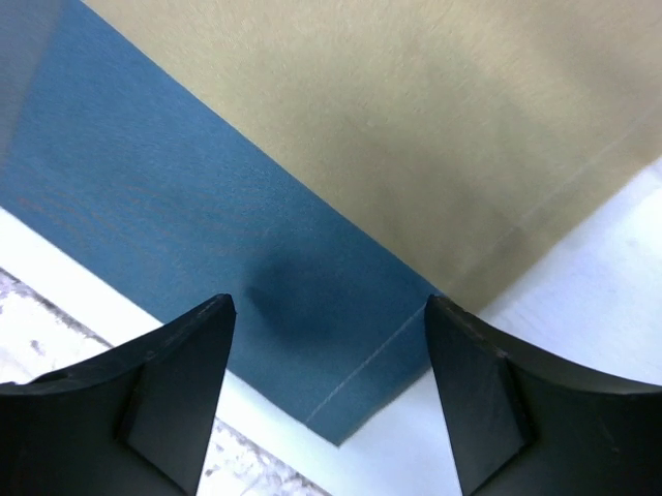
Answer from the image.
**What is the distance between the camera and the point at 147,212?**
0.163 m

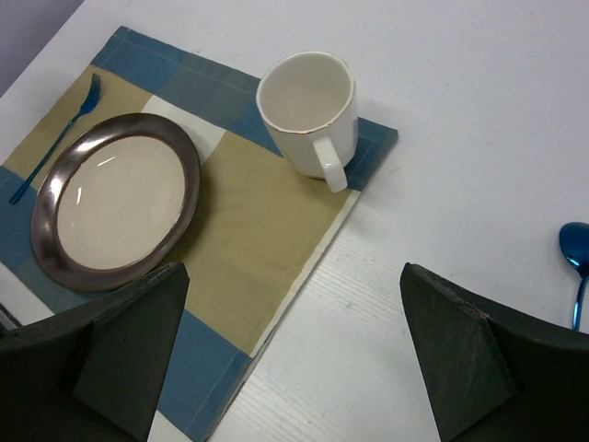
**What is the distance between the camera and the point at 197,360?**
0.354 m

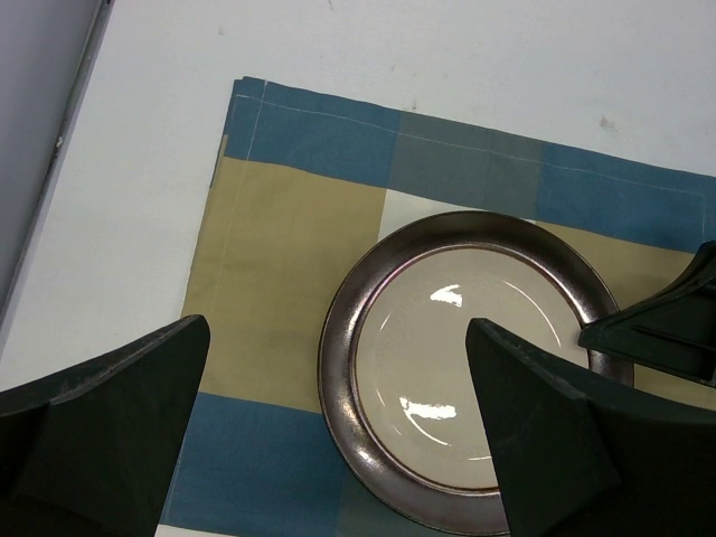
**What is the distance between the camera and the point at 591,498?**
0.073 m

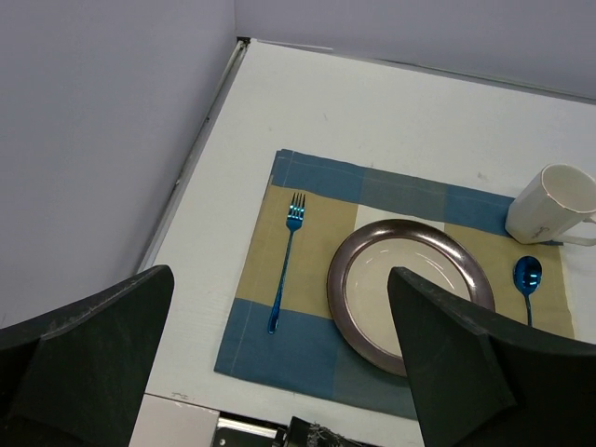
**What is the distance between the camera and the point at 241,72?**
0.725 m

